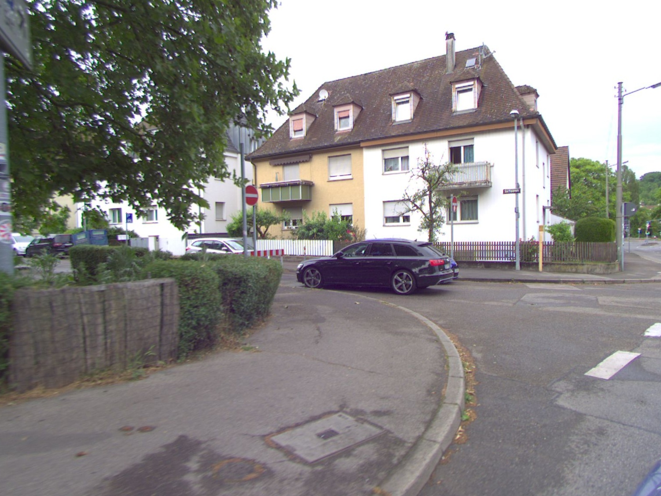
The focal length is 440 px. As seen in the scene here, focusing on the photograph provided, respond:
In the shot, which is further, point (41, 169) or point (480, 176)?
point (480, 176)

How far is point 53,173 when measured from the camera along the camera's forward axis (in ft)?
20.7

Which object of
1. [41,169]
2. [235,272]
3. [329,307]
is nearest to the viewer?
[235,272]

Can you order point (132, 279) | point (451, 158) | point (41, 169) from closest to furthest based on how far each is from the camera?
1. point (132, 279)
2. point (41, 169)
3. point (451, 158)

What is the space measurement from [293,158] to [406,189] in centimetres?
793

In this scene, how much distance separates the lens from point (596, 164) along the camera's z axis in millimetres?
65418

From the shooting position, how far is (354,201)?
85.6 feet

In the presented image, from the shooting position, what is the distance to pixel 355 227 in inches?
955

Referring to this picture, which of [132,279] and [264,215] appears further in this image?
[264,215]

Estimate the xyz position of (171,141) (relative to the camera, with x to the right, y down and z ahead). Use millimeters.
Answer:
(-2103, -1361, 5750)

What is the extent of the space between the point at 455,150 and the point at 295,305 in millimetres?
20738

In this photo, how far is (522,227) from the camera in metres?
21.4

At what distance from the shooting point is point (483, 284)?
14205 mm

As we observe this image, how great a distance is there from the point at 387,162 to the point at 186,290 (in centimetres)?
2178

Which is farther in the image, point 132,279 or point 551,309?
point 551,309

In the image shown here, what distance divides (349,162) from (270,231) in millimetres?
7264

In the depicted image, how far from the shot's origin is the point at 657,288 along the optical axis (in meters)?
13.4

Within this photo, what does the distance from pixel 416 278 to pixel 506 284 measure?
4.19 m

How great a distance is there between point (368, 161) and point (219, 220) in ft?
46.3

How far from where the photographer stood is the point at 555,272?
1653 centimetres

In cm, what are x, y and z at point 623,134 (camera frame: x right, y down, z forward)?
(1638, -611, 2456)

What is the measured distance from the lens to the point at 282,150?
92.4ft

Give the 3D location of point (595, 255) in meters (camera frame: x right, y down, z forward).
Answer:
(10.31, 0.27, 17.19)
